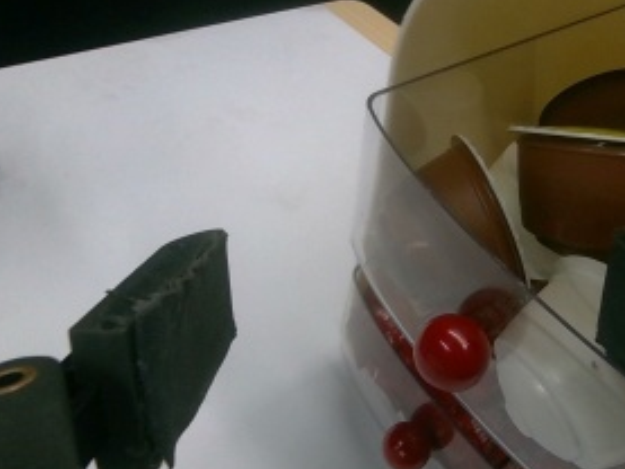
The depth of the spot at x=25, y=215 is 12 inches.
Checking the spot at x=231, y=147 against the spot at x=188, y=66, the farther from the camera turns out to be the spot at x=188, y=66.
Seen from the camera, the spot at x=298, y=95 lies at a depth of 16 inches.
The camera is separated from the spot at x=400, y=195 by 6 inches.
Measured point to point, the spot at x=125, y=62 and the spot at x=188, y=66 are 2 inches apart.
